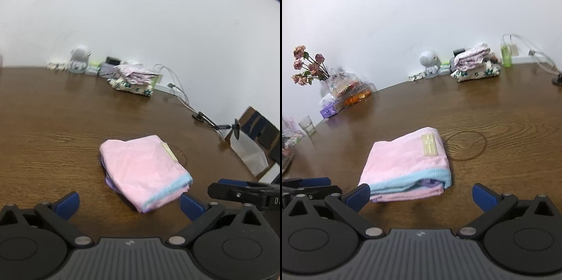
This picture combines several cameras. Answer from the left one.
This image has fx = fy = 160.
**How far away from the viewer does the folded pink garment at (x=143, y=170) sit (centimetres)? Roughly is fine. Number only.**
22

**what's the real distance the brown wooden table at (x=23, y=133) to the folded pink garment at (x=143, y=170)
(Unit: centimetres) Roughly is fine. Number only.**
22

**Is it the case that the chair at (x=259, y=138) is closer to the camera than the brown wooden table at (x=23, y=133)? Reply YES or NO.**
NO

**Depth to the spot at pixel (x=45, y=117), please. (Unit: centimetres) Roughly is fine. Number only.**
29

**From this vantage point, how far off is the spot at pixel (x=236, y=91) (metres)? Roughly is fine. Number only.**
1.01

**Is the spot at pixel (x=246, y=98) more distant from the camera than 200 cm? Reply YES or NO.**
NO

